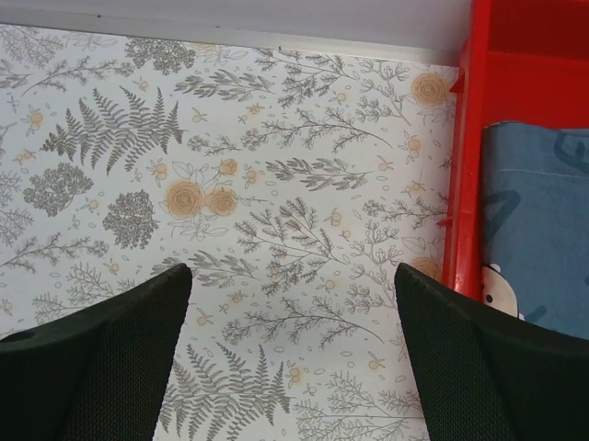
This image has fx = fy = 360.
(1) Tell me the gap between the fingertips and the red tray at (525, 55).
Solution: approx. 15.7 inches
